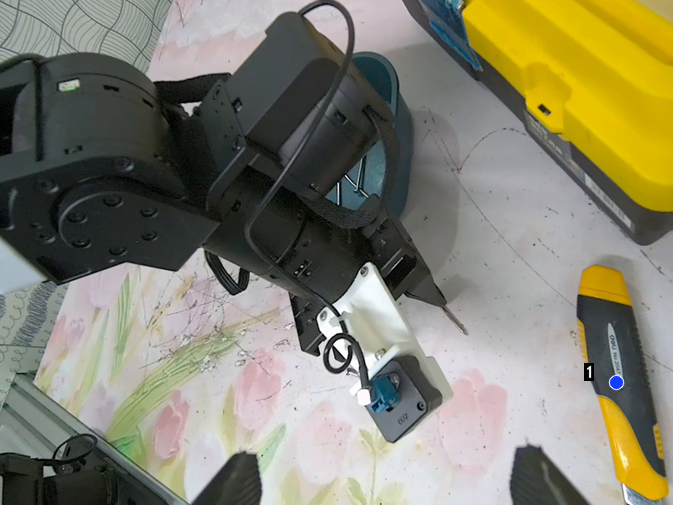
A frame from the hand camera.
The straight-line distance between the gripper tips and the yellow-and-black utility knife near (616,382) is twenty-three centimetres.
